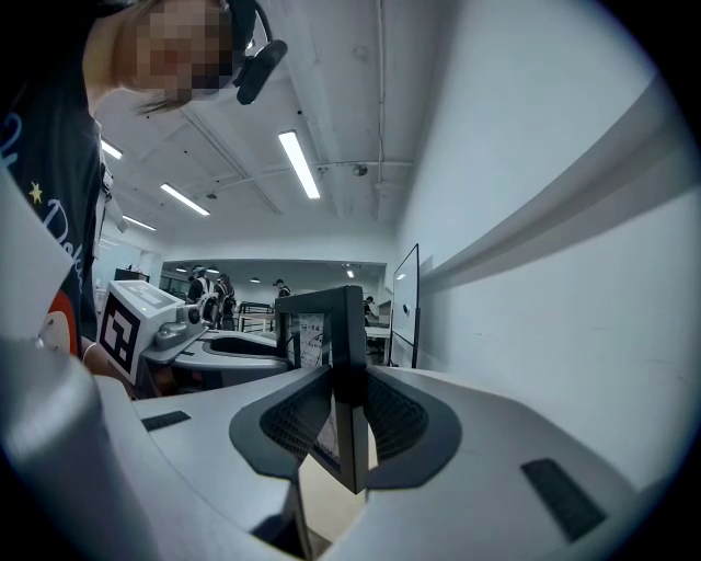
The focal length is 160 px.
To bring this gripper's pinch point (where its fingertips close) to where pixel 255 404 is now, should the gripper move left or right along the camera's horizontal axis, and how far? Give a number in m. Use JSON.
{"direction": "left", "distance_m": 0.032}

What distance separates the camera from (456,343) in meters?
1.098

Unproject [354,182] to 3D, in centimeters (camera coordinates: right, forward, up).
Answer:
(8.7, 252.1, 170.2)

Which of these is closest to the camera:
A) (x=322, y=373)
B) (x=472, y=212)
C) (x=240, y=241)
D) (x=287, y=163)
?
(x=322, y=373)

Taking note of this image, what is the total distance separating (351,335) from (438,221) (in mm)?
1413

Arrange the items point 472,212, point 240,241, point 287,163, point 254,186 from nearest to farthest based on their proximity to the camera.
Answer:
point 472,212 → point 287,163 → point 254,186 → point 240,241

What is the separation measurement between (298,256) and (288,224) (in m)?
0.877

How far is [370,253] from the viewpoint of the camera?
3427 mm

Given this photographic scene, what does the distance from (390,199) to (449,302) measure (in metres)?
2.182

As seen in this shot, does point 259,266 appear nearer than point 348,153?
No

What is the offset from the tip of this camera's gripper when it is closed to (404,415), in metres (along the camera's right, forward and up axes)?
(0.034, -0.042, -0.012)

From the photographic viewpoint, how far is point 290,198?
3.221 m

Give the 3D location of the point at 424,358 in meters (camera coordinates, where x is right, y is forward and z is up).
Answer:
(0.886, 1.739, -0.892)

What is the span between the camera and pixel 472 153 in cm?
62.0

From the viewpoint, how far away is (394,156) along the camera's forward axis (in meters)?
1.768

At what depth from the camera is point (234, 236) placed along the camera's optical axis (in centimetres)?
377.4

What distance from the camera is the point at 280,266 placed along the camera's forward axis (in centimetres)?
466.2

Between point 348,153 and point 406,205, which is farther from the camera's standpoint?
point 406,205

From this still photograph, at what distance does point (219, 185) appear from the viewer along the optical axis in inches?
106.42

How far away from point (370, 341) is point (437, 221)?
3.103m

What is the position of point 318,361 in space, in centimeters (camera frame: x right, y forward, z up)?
(-2.3, 11.5, -5.8)

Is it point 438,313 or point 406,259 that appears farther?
point 406,259

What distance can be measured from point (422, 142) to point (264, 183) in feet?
9.068

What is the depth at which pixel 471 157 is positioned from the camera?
64.0 cm

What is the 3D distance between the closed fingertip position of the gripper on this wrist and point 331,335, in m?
0.018

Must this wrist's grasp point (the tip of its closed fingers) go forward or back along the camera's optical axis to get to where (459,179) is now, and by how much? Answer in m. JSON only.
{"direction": "forward", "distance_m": 0.700}

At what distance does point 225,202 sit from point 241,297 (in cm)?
287.5
